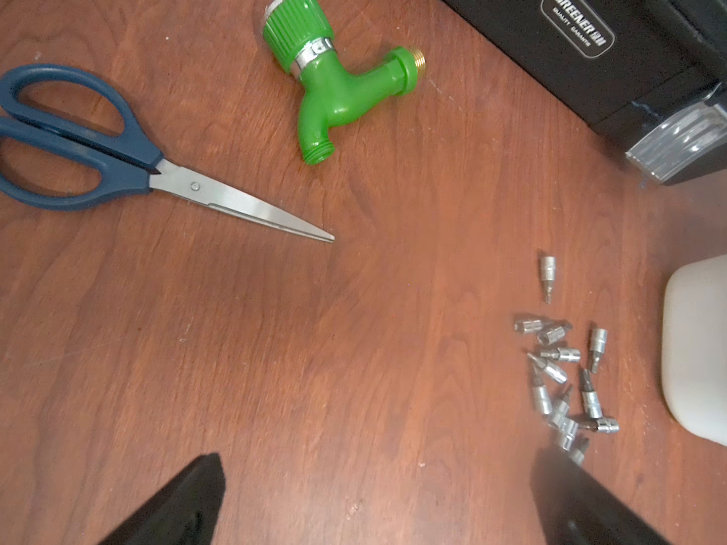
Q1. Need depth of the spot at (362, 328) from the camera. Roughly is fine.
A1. 21 cm

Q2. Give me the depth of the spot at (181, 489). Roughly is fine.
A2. 8 cm

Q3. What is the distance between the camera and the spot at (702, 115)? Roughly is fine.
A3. 23 cm

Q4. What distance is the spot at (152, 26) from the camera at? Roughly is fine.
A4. 20 cm

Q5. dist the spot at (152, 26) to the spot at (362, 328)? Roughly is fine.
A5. 20 cm

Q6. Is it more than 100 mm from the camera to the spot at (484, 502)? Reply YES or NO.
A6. YES

